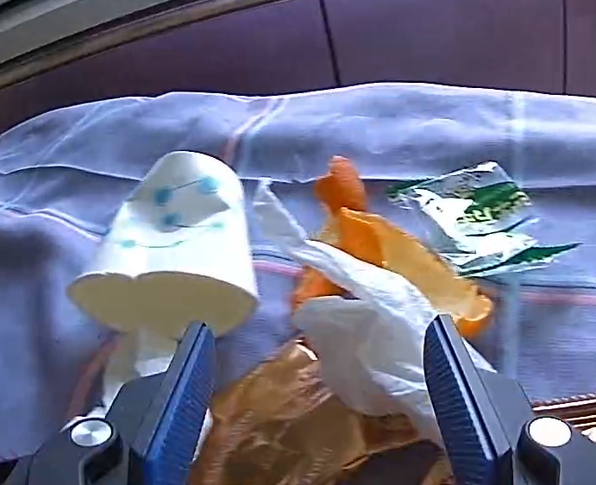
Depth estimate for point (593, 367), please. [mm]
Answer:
Approximately 177 mm.
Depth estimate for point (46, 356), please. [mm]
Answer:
Approximately 240 mm.
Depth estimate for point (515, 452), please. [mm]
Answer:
Approximately 75 mm.
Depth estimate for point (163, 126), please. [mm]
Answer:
Approximately 374 mm.
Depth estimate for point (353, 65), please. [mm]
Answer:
Approximately 651 mm.
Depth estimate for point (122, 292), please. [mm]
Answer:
Approximately 219 mm.
